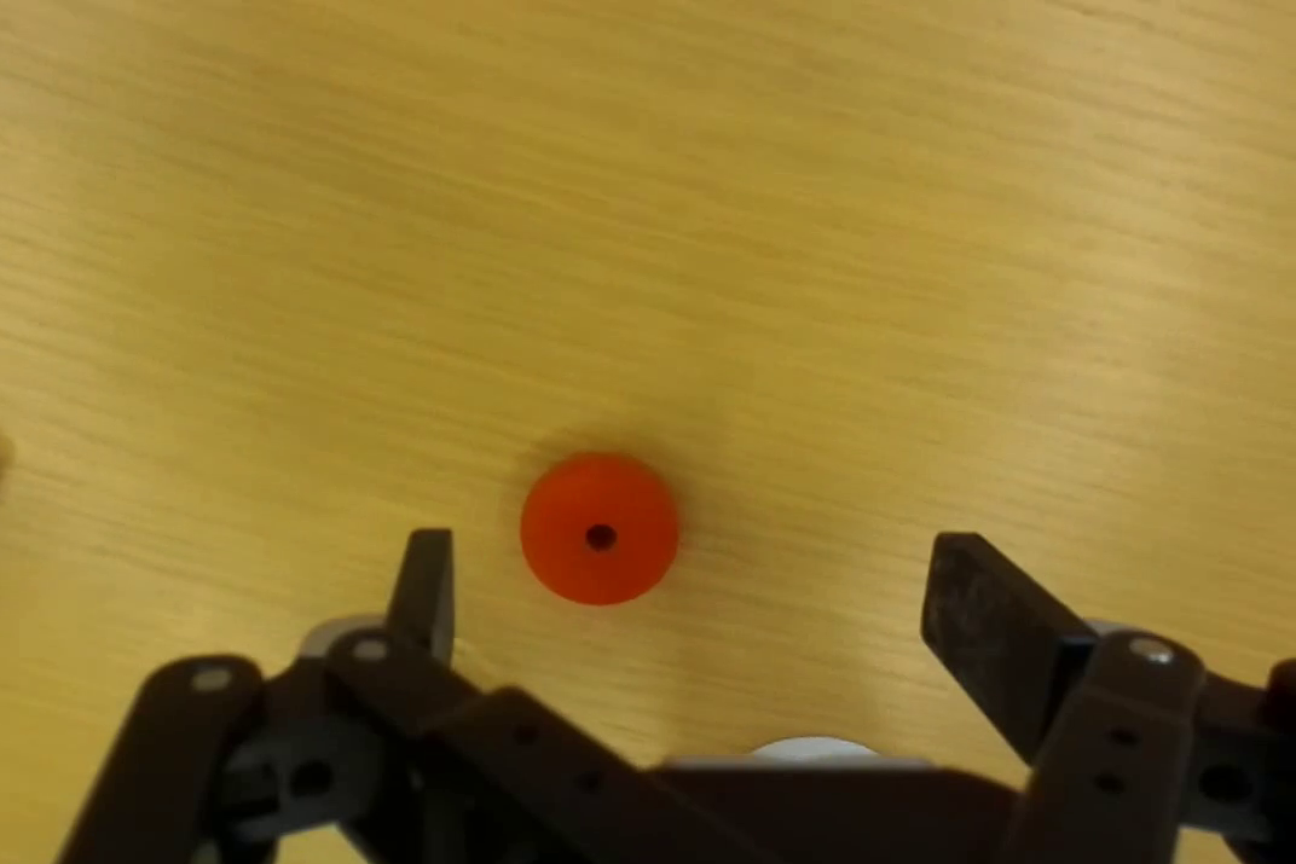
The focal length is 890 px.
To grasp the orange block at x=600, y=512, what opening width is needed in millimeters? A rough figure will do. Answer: 38mm
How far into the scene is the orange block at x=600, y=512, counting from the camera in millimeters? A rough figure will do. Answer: 207mm
